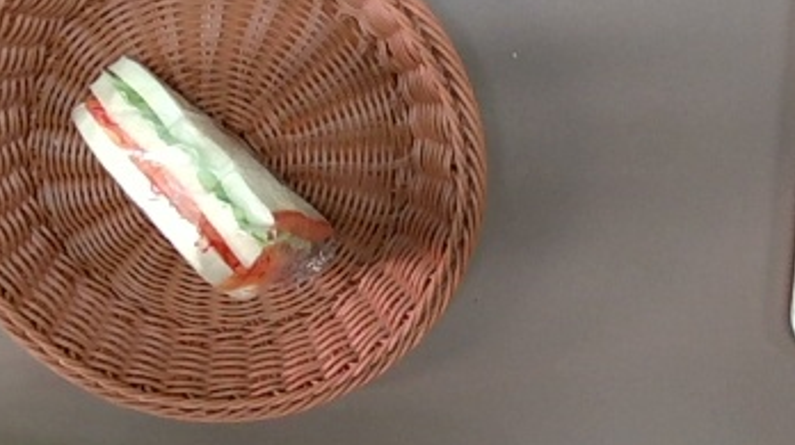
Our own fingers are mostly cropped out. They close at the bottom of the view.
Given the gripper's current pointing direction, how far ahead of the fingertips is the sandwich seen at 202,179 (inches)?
10.4

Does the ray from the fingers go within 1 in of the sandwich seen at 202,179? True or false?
false

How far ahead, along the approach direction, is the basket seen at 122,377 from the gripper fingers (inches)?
12.8

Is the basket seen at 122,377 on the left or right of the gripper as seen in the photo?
left

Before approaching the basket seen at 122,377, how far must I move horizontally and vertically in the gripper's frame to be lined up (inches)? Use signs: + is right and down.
(-5.7, 5.3)

